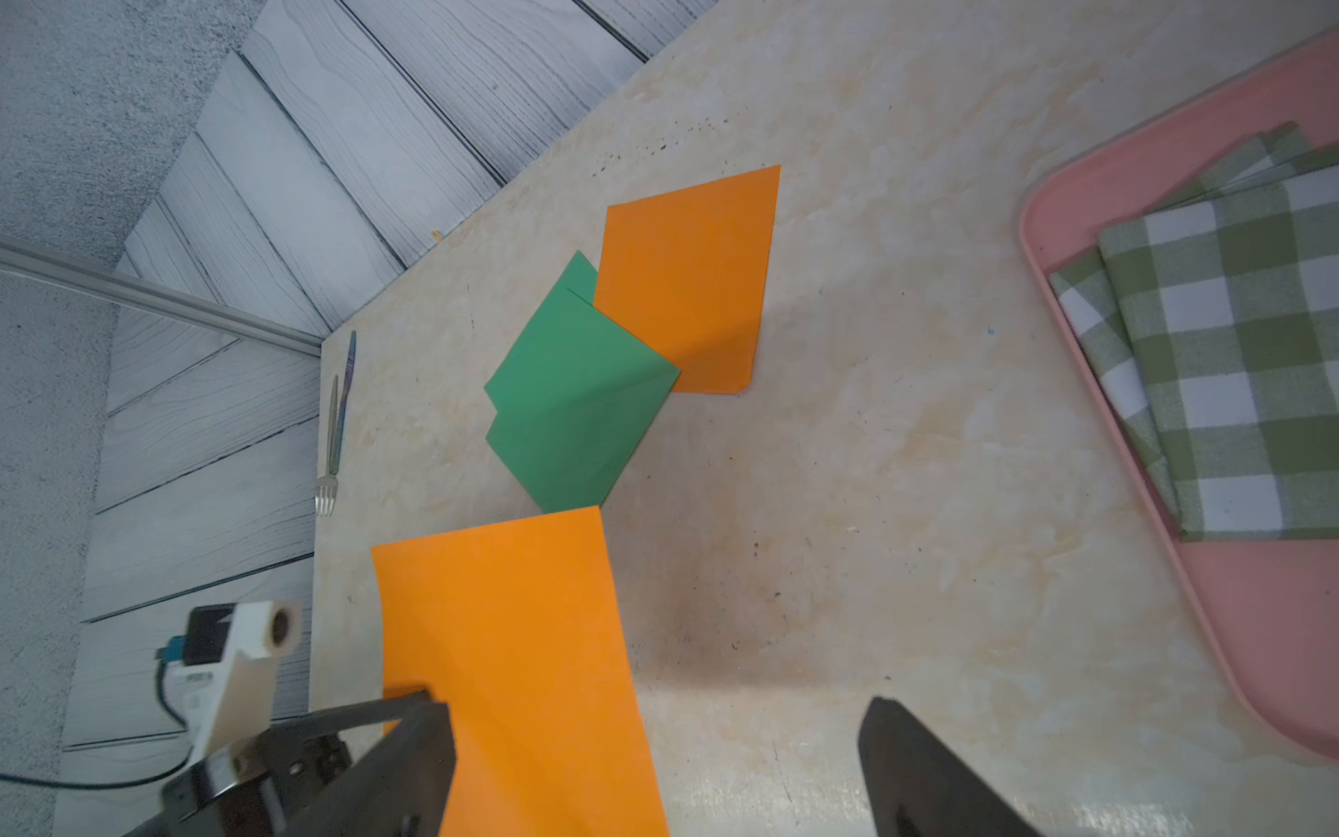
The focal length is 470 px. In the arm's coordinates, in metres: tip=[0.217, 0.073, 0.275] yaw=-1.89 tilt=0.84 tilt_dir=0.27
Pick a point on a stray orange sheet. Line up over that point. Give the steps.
Stray orange sheet: at (685, 254)
Where the gripper would land: (875, 593)
Gap right in the picture ≈ -0.139 m
Gap up in the picture ≈ 0.276 m
Picture right, in the arm's axes = (cos(yaw), sin(yaw)) = (cos(-1.89), sin(-1.89)) = (-0.314, -0.949)
Picture up, in the arm's axes = (-sin(yaw), cos(yaw)) = (0.949, -0.314)
Move = gap right × picture right + gap up × picture up = -0.139 × (-0.314, -0.949) + 0.276 × (0.949, -0.314) = (0.306, 0.045) m
New position = tip + move = (0.217, 0.073) + (0.306, 0.045) = (0.523, 0.118) m
Length of the move = √(0.306² + 0.045²) = 0.309 m
Lined up before the move (within 0.02 m)? 0.309 ≥ 0.02, so no
